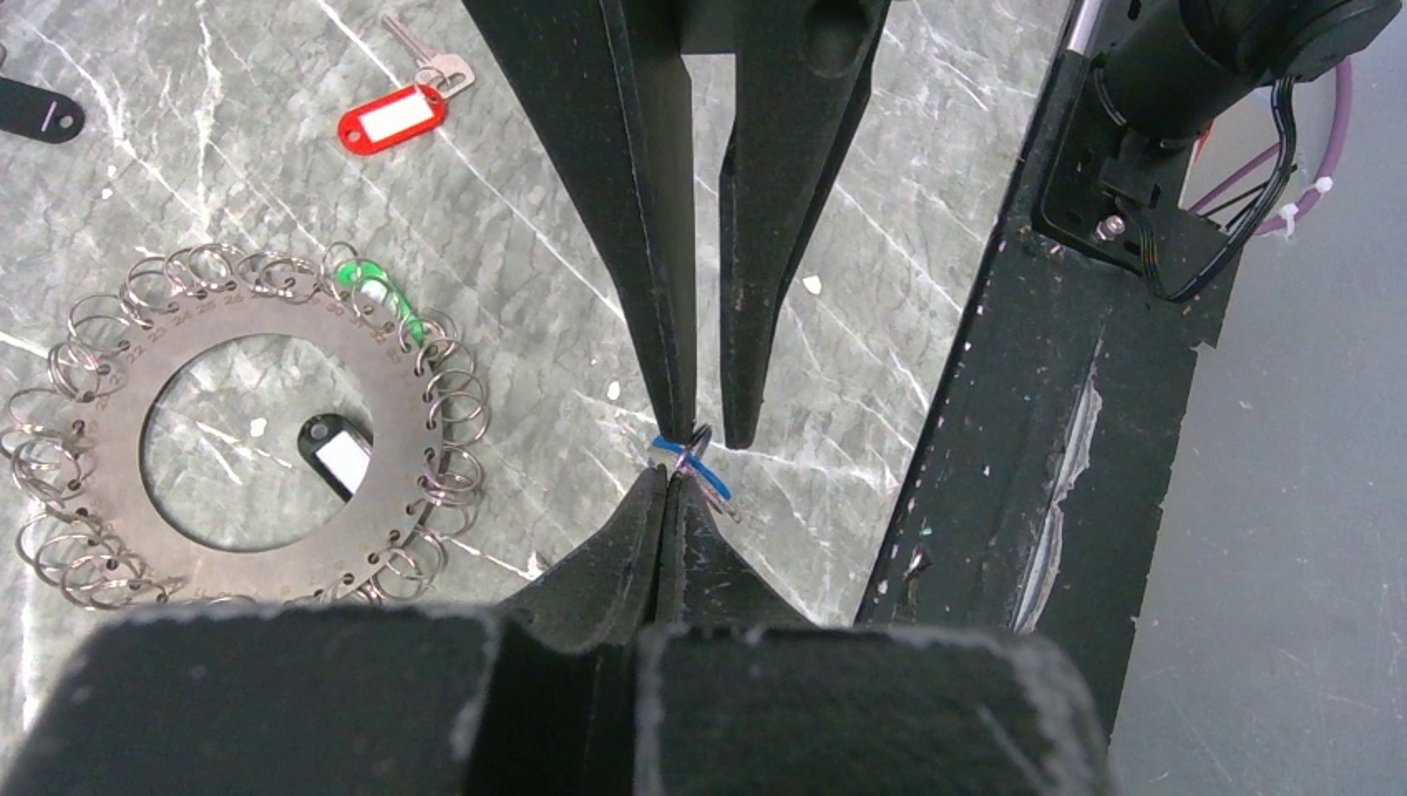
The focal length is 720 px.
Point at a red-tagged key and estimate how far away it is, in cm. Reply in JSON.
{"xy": [402, 115], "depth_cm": 32.2}
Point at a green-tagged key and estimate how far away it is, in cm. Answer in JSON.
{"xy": [359, 274], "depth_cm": 29.5}
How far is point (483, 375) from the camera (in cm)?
30.4
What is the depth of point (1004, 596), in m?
0.312
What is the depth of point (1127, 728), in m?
0.305
